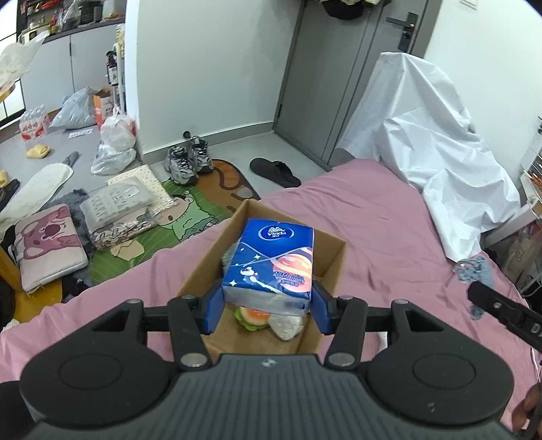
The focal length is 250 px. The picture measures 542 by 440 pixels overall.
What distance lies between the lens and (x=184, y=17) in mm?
784

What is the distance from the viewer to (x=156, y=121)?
1.096m

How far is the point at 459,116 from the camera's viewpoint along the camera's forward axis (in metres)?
0.647

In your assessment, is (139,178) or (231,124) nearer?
(139,178)

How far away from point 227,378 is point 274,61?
159.1 centimetres

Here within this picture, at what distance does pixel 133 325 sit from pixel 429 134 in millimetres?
898

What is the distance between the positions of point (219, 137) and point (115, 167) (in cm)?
63.6

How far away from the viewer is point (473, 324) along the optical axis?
34.3cm

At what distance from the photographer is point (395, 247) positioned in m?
0.460

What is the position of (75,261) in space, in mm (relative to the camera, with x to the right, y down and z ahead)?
(-679, 124, 691)

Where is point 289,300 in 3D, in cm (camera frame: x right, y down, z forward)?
(1.1, 3.8, 12.4)

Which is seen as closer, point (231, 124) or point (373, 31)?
point (373, 31)

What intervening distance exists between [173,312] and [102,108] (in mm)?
1700

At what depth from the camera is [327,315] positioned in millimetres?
98

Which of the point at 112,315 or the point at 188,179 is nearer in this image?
the point at 112,315

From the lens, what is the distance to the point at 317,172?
1.433m

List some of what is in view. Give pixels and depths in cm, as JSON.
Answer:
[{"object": "cartoon mat", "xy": [190, 217], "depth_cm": 102.0}, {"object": "blue tissue pack", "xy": [271, 264], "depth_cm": 13.9}, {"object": "white sheet", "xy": [423, 152], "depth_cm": 65.7}, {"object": "open cardboard box", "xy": [210, 267], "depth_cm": 30.6}, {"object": "burger-shaped soft toy", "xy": [252, 316], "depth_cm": 29.9}]

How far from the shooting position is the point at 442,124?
66.5 centimetres
